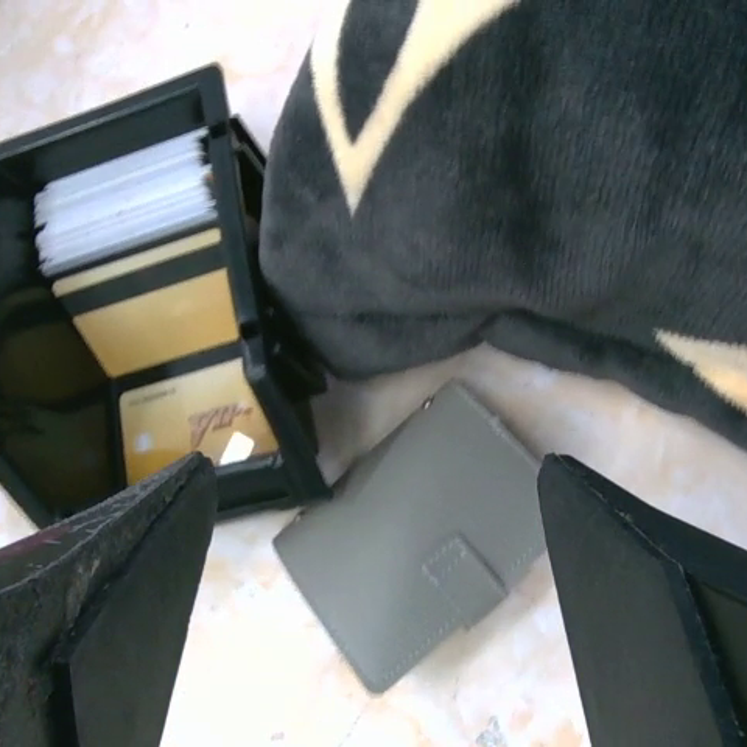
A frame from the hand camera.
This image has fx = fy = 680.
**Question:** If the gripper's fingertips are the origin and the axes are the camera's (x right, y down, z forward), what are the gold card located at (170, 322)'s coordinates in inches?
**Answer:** (-4.1, -1.8, 6.7)

